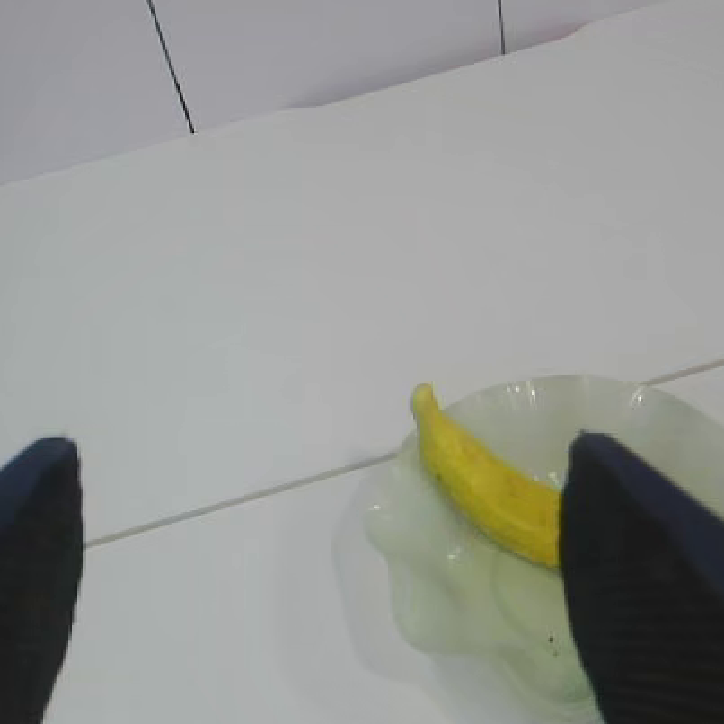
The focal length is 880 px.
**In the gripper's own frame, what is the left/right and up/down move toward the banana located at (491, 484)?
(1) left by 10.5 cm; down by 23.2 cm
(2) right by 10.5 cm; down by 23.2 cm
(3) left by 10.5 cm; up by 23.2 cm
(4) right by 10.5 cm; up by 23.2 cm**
(2) right by 10.5 cm; down by 23.2 cm

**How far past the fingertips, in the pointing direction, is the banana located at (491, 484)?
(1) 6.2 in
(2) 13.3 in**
(2) 13.3 in

